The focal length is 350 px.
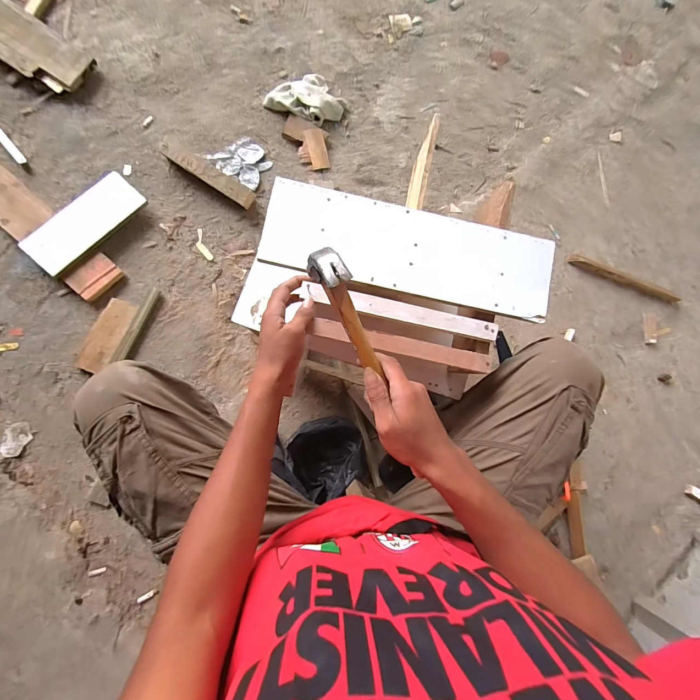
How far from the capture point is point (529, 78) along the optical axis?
3.393ft

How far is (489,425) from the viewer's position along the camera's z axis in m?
0.487

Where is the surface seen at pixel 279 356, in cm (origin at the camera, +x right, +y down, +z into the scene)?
(-8.5, 0.8, 41.4)

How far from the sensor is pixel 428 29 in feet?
3.318

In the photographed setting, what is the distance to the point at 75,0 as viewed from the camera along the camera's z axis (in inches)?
34.49

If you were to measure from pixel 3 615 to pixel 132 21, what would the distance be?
1.374m

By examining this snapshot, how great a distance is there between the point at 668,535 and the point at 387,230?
1.120m

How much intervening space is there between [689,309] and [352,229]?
1106 millimetres

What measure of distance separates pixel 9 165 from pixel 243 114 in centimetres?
55.1

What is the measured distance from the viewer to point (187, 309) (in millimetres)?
823

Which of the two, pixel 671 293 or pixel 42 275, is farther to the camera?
pixel 671 293

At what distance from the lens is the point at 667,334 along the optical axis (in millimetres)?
976

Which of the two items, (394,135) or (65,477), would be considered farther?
(394,135)

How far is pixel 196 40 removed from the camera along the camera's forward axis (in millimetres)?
907

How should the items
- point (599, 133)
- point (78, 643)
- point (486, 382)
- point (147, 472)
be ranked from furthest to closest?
point (599, 133) → point (78, 643) → point (486, 382) → point (147, 472)

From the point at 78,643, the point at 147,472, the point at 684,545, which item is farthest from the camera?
the point at 684,545

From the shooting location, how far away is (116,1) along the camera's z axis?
89.2cm

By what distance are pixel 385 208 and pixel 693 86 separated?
1.378 meters

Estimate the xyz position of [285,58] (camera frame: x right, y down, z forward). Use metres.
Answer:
(-0.175, -0.790, 0.938)

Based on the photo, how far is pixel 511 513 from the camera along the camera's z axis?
1.165ft

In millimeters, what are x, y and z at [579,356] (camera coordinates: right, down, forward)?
(303, 8, 457)

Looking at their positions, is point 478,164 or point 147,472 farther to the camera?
point 478,164

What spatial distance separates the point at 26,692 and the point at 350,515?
796 mm
